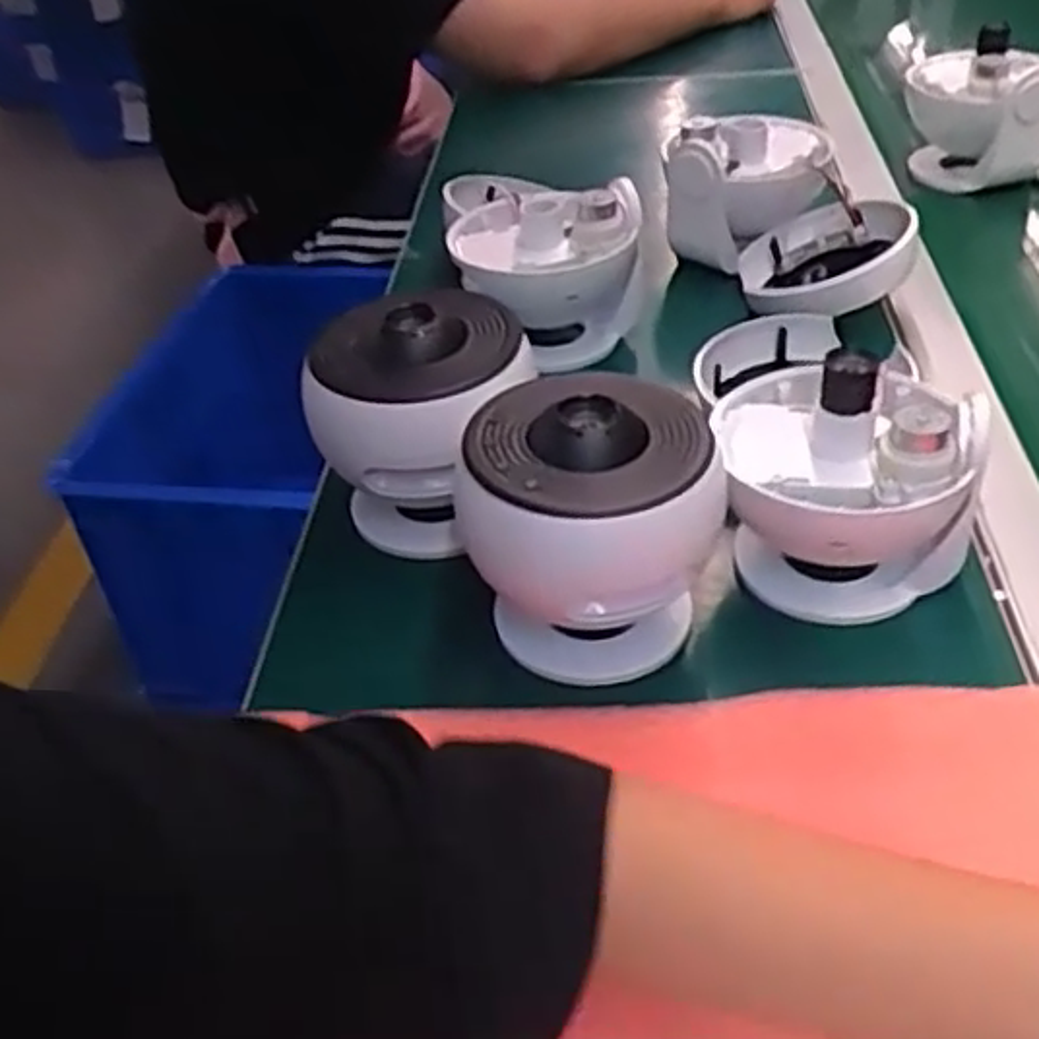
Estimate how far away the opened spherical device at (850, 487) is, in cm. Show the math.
Endpoints: (710, 419), (990, 419)
True span ≈ 13.2 cm
Apparent span = 990 - 710 = 280 px
Focal length ≈ 1100 px
Distance = focal length × true span / apparent span = 1100 × 13.2 / 280 = 51.9 cm
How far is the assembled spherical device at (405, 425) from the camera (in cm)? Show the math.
Endpoints: (427, 291), (425, 560)
True span ≈ 13.7 cm
Apparent span = √((427 - 425)² + (560 - 291)²) = 269 px
Distance = focal length × true span / apparent span = 1100 × 13.7 / 269 = 56.0 cm
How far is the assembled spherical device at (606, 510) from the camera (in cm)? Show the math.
Endpoints: (590, 371), (590, 687)
True span ≈ 14.0 cm
Apparent span = 687 - 371 = 316 px
Distance = focal length × true span / apparent span = 1100 × 14.0 / 316 = 48.7 cm
